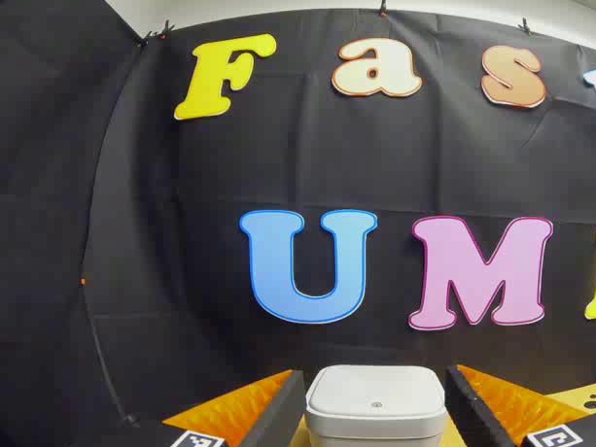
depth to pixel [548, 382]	0.562 m
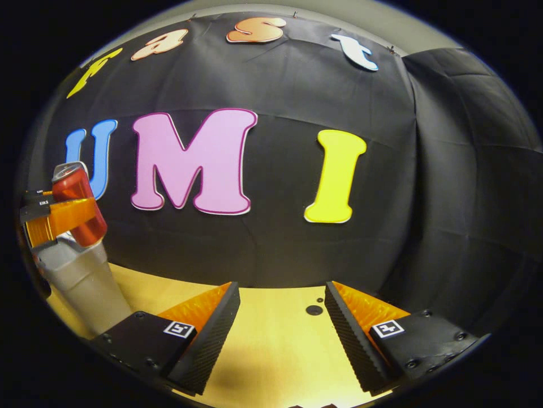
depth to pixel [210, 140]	0.406 m
